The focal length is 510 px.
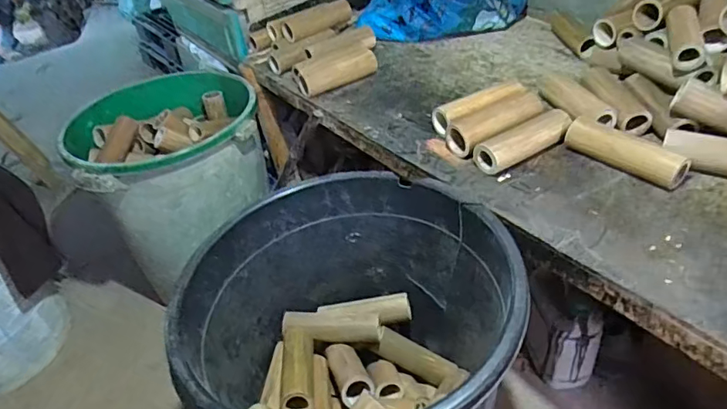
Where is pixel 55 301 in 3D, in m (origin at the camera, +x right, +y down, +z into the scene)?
(-0.814, 0.256, 1.342)

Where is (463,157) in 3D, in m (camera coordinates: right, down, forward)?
(0.173, -0.081, 0.883)

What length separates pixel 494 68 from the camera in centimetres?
116.3

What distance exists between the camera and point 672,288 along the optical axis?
62.5cm

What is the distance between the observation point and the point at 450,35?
4.293 feet

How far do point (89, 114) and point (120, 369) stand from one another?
27.18 inches

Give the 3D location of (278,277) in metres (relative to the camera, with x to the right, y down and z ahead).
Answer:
(-0.156, 0.133, 0.931)

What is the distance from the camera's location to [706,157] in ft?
2.514

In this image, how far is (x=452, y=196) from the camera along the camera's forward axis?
2.639 feet

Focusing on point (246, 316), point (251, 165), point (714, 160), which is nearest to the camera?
point (714, 160)

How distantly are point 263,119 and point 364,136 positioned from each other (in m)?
0.508

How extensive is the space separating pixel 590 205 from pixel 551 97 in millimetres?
296

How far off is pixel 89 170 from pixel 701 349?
3.610ft

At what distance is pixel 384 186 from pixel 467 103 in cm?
21.7

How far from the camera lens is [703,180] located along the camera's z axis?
0.792 metres

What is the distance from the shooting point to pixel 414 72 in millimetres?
1180

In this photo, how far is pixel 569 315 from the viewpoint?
0.971 meters

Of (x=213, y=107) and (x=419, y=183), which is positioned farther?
(x=213, y=107)

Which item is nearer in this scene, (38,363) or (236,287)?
(236,287)

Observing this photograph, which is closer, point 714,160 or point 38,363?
point 714,160

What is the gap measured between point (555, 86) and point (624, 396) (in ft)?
2.185

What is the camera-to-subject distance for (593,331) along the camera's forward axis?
38.37 inches

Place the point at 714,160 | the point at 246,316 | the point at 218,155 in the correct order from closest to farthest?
1. the point at 714,160
2. the point at 246,316
3. the point at 218,155
